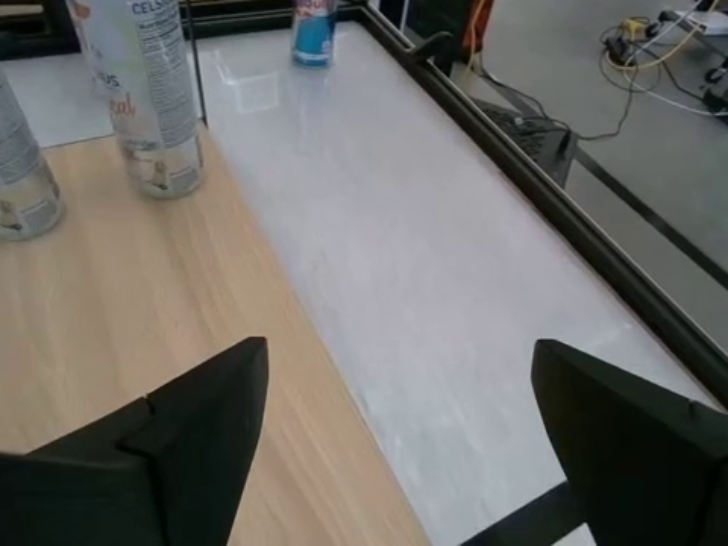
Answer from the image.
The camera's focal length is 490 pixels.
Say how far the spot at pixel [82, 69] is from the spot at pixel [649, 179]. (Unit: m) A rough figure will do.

Looks like 2.18 m.

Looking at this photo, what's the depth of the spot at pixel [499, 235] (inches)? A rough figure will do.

I'd estimate 19 in.

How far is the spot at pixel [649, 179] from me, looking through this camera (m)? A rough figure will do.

Approximately 2.09 m.

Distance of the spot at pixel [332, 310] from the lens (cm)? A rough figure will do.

The spot at pixel [332, 310] sits about 39 cm away.

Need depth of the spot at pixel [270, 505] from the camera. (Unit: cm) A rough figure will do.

I'd say 25 cm.

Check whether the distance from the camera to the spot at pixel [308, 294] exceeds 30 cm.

Yes

